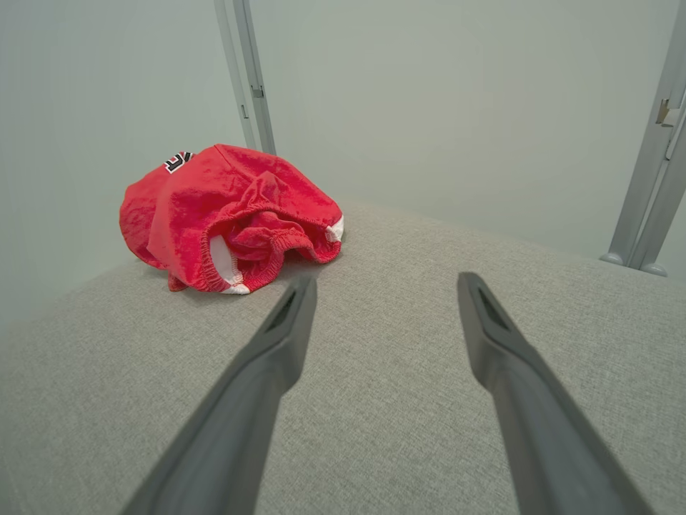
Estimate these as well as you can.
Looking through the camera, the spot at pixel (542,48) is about 21.4 in away.
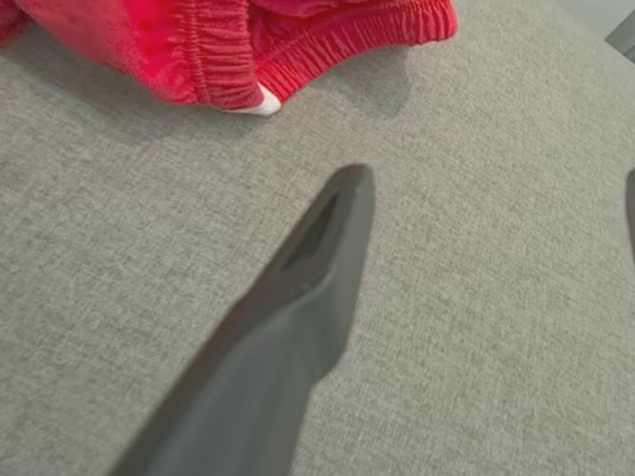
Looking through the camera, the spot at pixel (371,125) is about 9.8 in away.
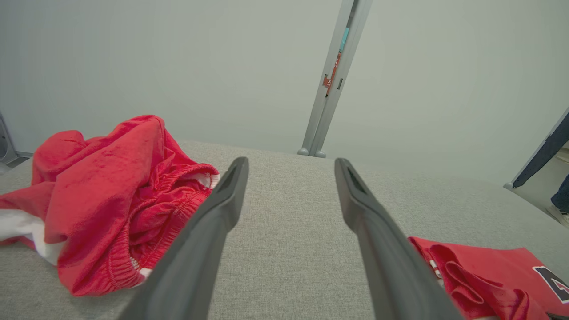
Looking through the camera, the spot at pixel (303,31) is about 23.4 in away.
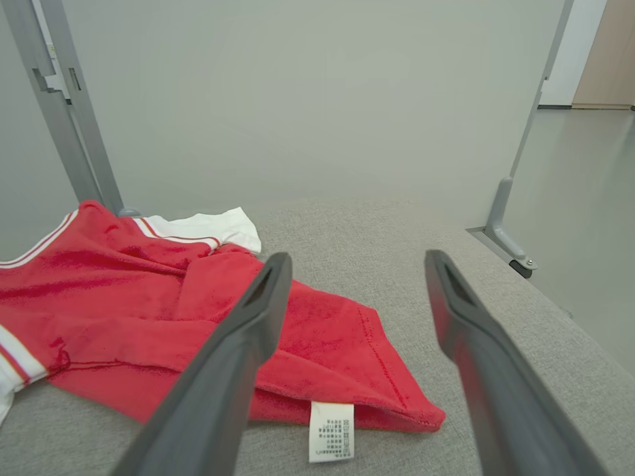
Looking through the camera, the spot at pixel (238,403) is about 2.8 in away.
